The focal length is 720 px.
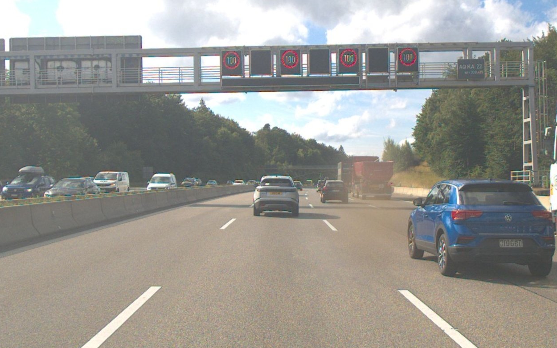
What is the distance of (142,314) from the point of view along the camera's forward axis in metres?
8.14

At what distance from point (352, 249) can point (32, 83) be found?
37210 millimetres

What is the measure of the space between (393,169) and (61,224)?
4001 cm

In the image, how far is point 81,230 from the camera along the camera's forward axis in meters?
20.9

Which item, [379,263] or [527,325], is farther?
[379,263]

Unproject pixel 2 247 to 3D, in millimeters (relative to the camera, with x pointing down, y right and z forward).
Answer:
(1497, -5902, 15456)

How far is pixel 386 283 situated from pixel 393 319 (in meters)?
2.83

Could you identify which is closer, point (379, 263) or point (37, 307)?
point (37, 307)

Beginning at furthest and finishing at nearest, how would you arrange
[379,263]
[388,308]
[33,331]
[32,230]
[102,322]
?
[32,230], [379,263], [388,308], [102,322], [33,331]

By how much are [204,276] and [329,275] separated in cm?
201

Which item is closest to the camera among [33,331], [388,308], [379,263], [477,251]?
[33,331]

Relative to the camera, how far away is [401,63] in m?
46.7

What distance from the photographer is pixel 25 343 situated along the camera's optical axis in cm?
674

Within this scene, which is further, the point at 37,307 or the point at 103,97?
the point at 103,97

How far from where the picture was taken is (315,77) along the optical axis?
46.8 meters

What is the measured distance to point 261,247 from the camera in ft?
53.3

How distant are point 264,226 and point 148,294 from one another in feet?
46.7

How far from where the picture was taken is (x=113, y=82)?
47641mm

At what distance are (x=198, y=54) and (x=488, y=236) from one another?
133ft

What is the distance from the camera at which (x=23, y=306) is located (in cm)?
867

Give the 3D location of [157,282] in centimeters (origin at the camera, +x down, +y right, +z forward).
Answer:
(152, -178, 1067)

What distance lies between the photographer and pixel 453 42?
47004 millimetres

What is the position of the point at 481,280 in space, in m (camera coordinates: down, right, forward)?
(1.47, 2.94, 10.35)
